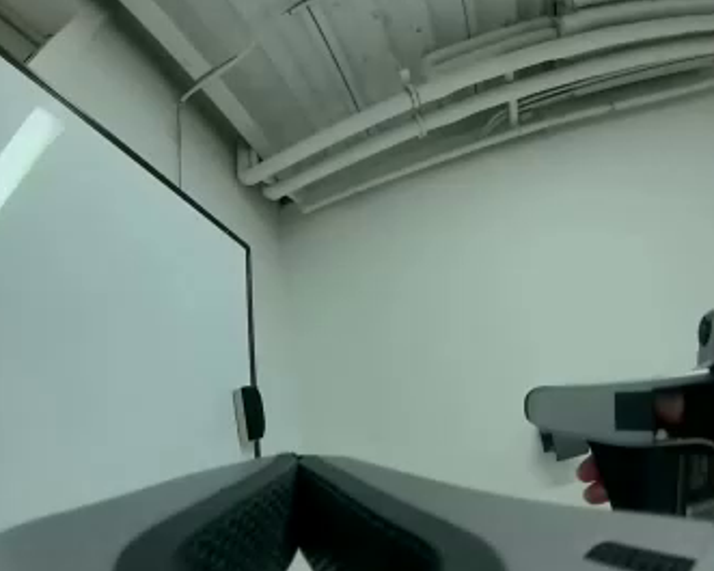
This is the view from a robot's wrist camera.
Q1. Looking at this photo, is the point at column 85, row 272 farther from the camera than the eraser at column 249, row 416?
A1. Nope

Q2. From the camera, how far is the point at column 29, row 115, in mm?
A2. The point at column 29, row 115 sits about 308mm away.

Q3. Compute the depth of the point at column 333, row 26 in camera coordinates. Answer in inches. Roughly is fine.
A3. Depth: 53in.

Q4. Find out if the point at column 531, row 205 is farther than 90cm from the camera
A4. Yep

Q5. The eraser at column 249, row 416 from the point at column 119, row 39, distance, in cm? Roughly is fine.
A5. I'd say 152cm.

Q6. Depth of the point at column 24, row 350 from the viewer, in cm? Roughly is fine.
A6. It's roughly 26cm from the lens.

